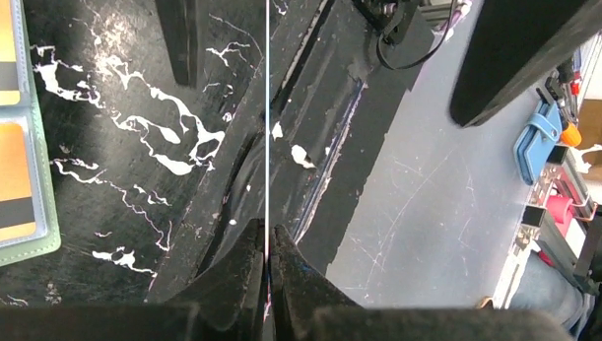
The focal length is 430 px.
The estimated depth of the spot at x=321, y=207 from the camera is 14.0 in.
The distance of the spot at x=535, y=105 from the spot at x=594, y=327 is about 23.7 in.
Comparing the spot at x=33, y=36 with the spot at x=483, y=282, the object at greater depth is the spot at x=483, y=282.
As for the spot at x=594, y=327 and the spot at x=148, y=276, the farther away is the spot at x=594, y=327.
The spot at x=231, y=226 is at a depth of 11.8 in.
